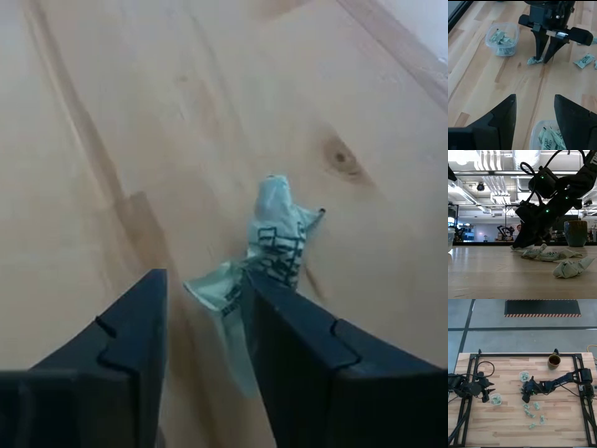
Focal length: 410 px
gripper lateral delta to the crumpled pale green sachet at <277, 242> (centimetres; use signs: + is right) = +1.7
